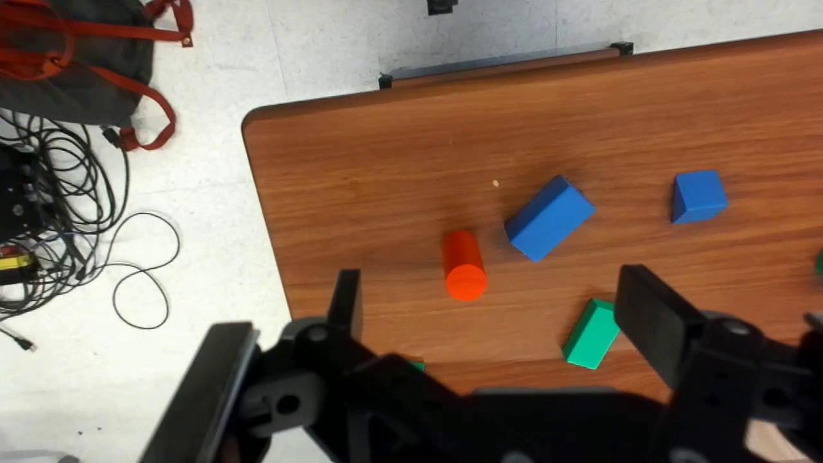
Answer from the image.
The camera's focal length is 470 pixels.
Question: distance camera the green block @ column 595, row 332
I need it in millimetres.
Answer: Approx. 403 millimetres

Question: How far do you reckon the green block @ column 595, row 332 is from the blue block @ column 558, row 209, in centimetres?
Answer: Approx. 12.7 centimetres

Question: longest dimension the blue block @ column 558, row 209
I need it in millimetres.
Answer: Approx. 60 millimetres

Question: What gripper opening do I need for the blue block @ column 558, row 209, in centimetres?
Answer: Approx. 3.8 centimetres

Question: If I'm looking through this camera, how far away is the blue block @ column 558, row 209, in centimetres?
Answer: Approx. 34.6 centimetres

